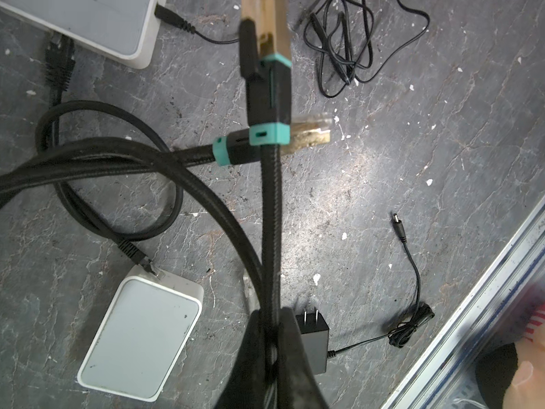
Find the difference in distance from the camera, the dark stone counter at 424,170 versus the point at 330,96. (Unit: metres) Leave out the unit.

0.041

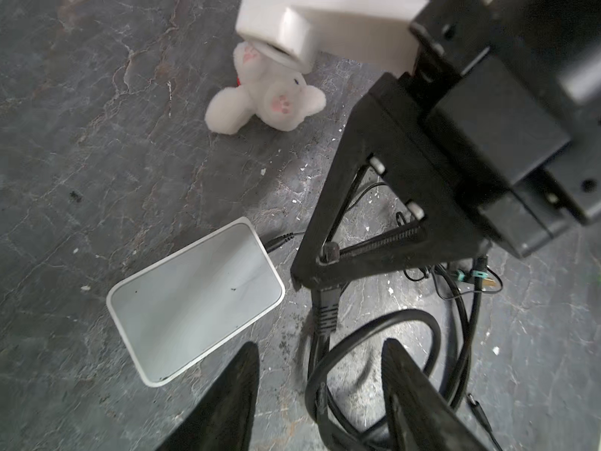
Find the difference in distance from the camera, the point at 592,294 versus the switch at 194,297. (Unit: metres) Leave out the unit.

0.105

